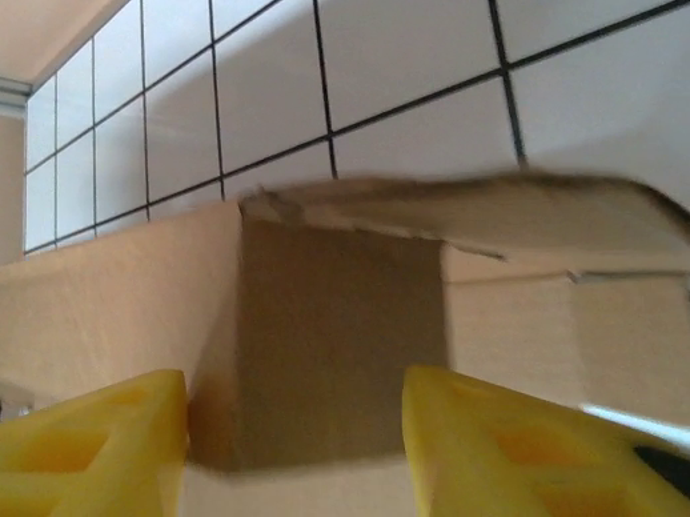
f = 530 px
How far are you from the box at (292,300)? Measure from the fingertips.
0.7 in
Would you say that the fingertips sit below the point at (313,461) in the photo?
no
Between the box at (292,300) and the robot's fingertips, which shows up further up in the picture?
the box at (292,300)
